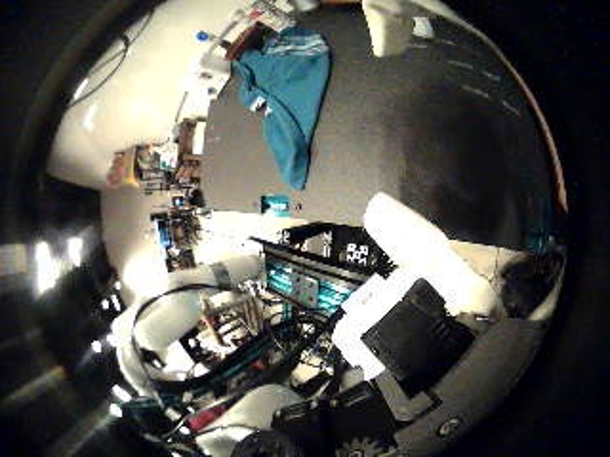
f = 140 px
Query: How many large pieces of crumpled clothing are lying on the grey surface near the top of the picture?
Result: Just one
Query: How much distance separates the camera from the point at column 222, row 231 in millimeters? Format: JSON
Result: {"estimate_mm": 2385}
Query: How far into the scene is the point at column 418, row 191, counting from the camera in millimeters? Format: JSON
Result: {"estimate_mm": 143}
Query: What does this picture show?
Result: A round fisheye view of a cluttered indoor space, with a garment lying on a grey surface and white and black equipment in the foreground.
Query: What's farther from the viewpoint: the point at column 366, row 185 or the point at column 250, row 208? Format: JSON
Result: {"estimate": "point at column 250, row 208"}
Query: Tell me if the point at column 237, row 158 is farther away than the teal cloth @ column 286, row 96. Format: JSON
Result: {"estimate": true}
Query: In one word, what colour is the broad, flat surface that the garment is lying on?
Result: Grey
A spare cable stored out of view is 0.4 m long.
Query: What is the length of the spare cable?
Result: 0.4 m
